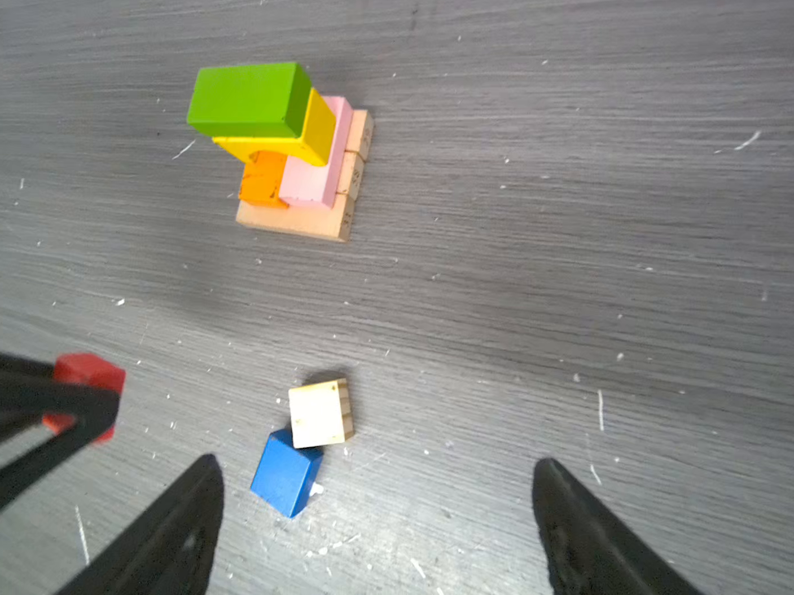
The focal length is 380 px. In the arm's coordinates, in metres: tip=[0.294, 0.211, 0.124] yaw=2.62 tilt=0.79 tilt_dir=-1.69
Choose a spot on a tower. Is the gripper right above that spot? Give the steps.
Tower: pixel (294, 164)
Going straight down, the gripper lands at: (451, 415)
Gap right in the picture ≈ -0.079 m
Gap up in the picture ≈ 0.129 m
Picture right, in the arm's axes = (cos(yaw), sin(yaw)) = (cos(2.62), sin(2.62)) = (-0.867, 0.498)
Picture up, in the arm's axes = (-sin(yaw), cos(yaw)) = (-0.498, -0.867)
Move = gap right × picture right + gap up × picture up = -0.079 × (-0.867, 0.498) + 0.129 × (-0.498, -0.867) = (0.004, -0.151) m
Target = tip + move = (0.294, 0.211) + (0.004, -0.151) = (0.298, 0.060) m
Distance to move = √(0.004² + (-0.151)²) = 0.151 m
Lined up (within 0.02 m)? 0.151 ≥ 0.02, so no
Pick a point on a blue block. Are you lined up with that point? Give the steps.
Blue block: pixel (285, 477)
Going straight down, the gripper lands at: (451, 415)
Gap right in the picture ≈ -0.086 m
Gap up in the picture ≈ -0.031 m
Picture right, in the arm's axes = (cos(yaw), sin(yaw)) = (cos(2.62), sin(2.62)) = (-0.867, 0.498)
Picture up, in the arm's axes = (-sin(yaw), cos(yaw)) = (-0.498, -0.867)
Move = gap right × picture right + gap up × picture up = -0.086 × (-0.867, 0.498) + (-0.031) × (-0.498, -0.867) = (0.090, -0.016) m
Target = tip + move = (0.294, 0.211) + (0.090, -0.016) = (0.384, 0.195) m
Distance to move = √(0.090² + (-0.016)²) = 0.091 m
Lined up (within 0.02 m)? 0.091 ≥ 0.02, so no
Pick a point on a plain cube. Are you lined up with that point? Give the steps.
Plain cube: pixel (319, 413)
Going straight down, the gripper lands at: (451, 415)
Gap right in the picture ≈ -0.067 m
Gap up in the picture ≈ 0.001 m
Picture right, in the arm's axes = (cos(yaw), sin(yaw)) = (cos(2.62), sin(2.62)) = (-0.867, 0.498)
Picture up, in the arm's axes = (-sin(yaw), cos(yaw)) = (-0.498, -0.867)
Move = gap right × picture right + gap up × picture up = -0.067 × (-0.867, 0.498) + 0.001 × (-0.498, -0.867) = (0.058, -0.034) m
Target = tip + move = (0.294, 0.211) + (0.058, -0.034) = (0.352, 0.177) m
Distance to move = √(0.058² + (-0.034)²) = 0.067 m
Lined up (within 0.02 m)? 0.067 ≥ 0.02, so no
